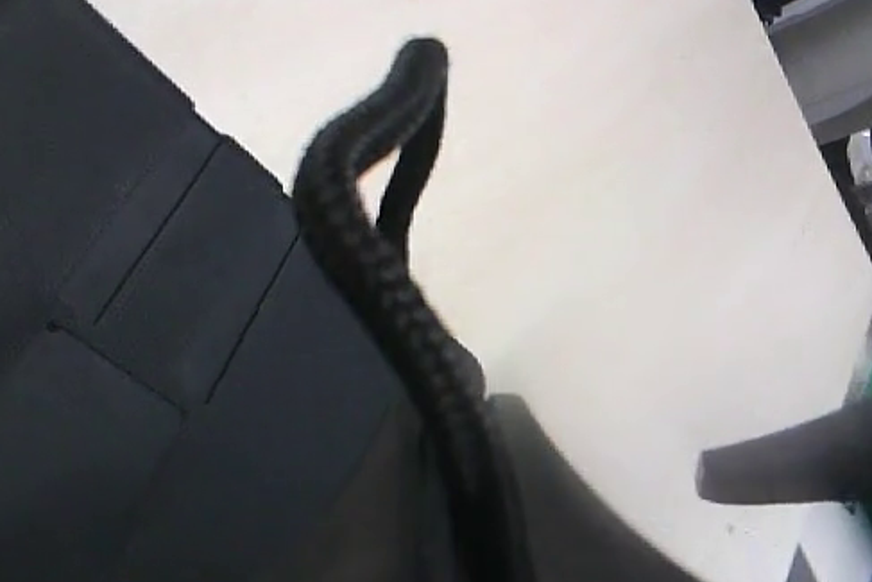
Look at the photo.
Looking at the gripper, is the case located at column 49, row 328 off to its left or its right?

Left for the case located at column 49, row 328.

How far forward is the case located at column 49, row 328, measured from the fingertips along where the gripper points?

About 10.5 centimetres.

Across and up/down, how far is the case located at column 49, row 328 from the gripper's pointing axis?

Shift 10.5 centimetres to the left and 2.2 centimetres down.

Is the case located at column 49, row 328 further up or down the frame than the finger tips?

The case located at column 49, row 328 is further up in the frame.

